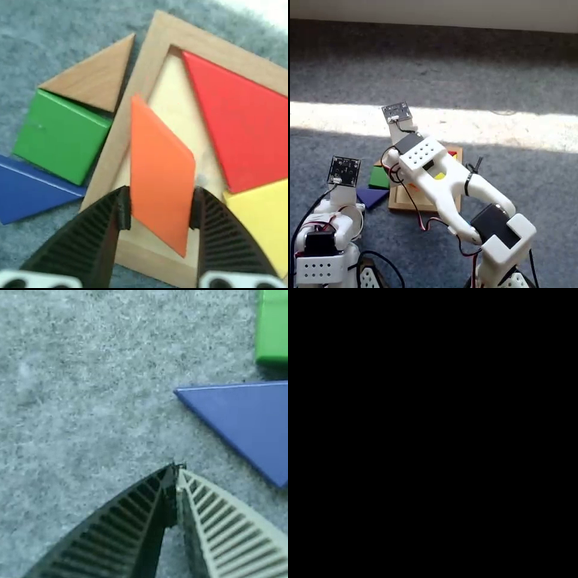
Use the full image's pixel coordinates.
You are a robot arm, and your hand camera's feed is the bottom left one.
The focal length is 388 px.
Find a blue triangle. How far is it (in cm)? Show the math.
Pixel: (283, 423)
Edges: (277, 382), (284, 486)
Size in the image = sqrt((284 - 277)^2 + (486 - 382)^2) = 104 px
Actual size: about 3.1 cm
Distance from the camera = focal length * actual size / size in the image = 388 * 3.1 / 104 = 11.6 cm
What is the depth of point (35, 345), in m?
0.133
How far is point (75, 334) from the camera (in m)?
0.133
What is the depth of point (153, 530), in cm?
9.9
